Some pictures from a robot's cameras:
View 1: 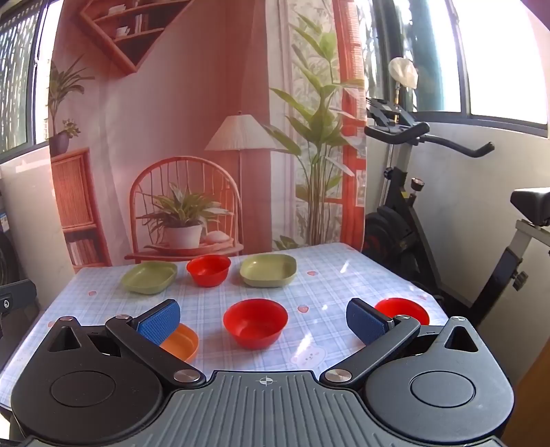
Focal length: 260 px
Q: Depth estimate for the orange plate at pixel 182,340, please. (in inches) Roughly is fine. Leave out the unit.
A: 17
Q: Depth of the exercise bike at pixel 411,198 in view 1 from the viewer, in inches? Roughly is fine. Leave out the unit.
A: 34
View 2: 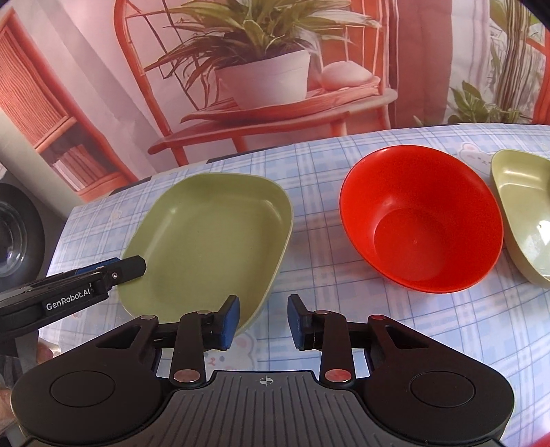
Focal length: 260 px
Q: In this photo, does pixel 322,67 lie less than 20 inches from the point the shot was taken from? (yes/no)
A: yes
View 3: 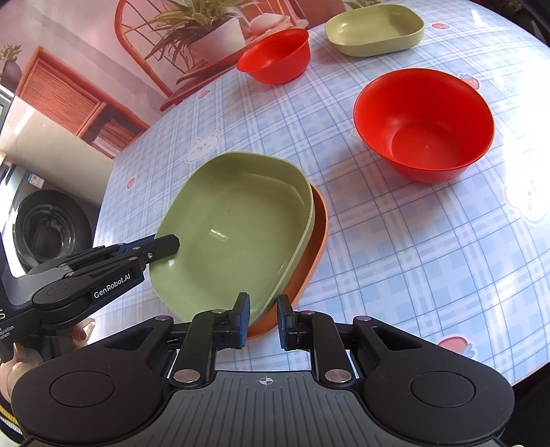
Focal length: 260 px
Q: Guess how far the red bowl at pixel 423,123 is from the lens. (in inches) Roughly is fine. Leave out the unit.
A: 7
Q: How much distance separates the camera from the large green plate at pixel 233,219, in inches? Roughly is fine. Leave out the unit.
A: 8
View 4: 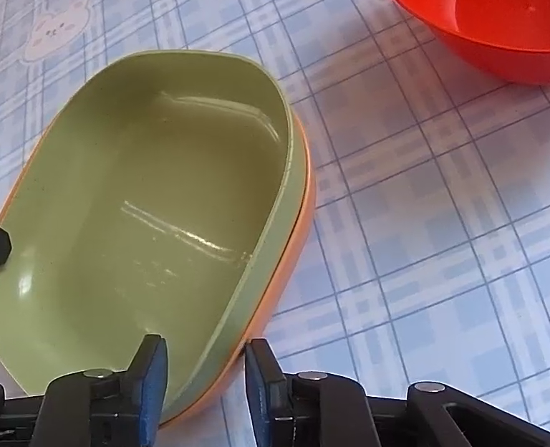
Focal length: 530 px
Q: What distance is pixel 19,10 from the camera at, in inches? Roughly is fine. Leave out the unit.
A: 15
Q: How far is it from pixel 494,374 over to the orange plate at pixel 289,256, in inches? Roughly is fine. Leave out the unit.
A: 3
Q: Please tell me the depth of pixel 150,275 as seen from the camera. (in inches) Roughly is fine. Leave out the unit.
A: 8
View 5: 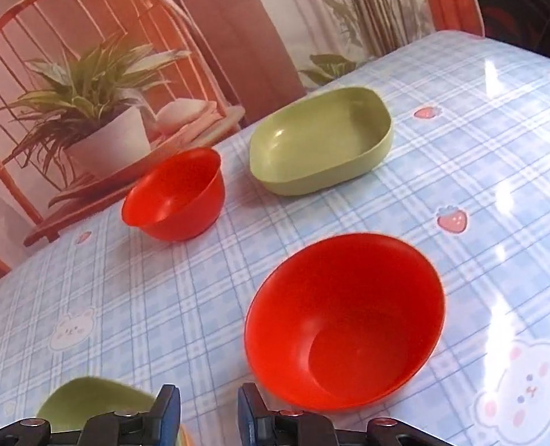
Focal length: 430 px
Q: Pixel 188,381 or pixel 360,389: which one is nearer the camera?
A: pixel 360,389
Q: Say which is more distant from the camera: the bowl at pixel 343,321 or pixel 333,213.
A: pixel 333,213
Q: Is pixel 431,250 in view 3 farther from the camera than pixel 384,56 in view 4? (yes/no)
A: no
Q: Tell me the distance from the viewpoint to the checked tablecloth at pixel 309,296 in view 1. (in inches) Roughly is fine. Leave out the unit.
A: 23
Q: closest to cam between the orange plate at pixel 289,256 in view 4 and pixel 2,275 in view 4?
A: orange plate at pixel 289,256 in view 4
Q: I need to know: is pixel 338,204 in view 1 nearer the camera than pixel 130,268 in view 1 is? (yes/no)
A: no
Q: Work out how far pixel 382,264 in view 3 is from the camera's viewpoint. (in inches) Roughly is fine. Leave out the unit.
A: 7
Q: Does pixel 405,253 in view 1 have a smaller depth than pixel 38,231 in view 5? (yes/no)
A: no
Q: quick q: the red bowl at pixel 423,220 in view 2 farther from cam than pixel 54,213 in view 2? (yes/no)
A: no
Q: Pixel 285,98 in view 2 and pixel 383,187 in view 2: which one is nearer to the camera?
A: pixel 383,187 in view 2
